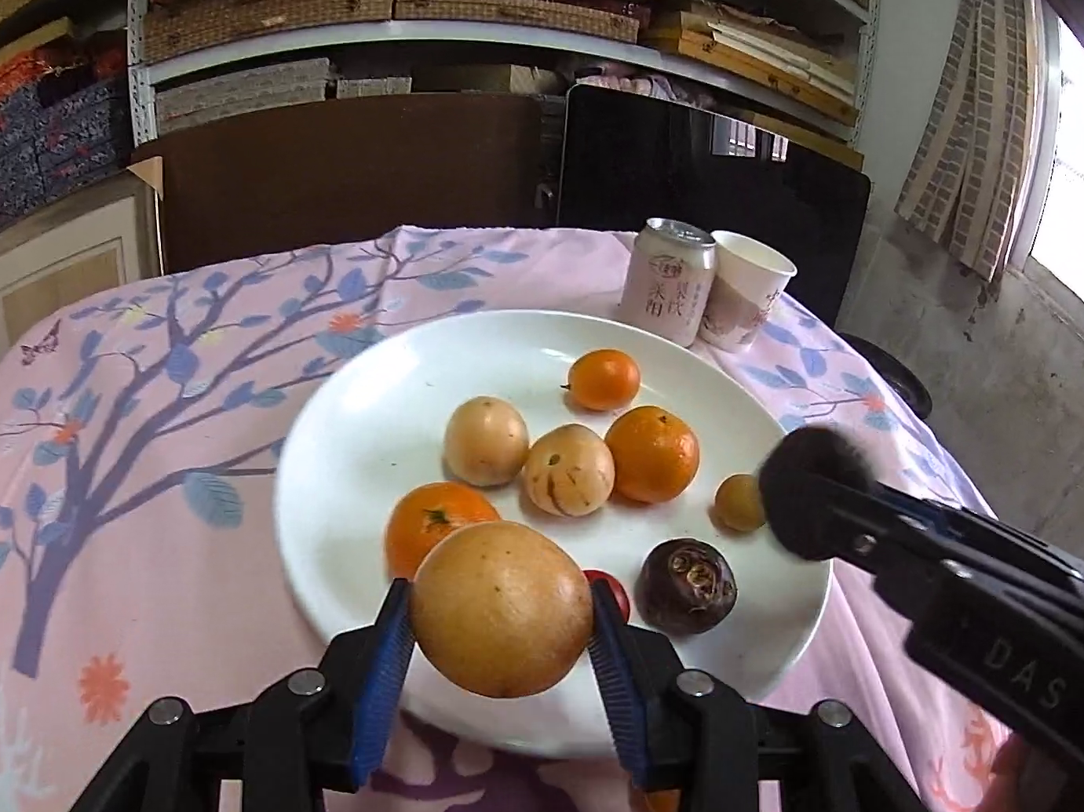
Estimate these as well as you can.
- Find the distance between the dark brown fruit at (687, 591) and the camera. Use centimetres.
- It's roughly 16.9 cm from the lens.
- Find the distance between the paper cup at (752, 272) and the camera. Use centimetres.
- It's roughly 29.6 cm from the lens.
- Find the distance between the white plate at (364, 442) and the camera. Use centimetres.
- It's roughly 23.4 cm from the lens.
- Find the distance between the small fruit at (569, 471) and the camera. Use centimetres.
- It's roughly 19.7 cm from the lens.
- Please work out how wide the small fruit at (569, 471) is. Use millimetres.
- I'd say 39 mm.
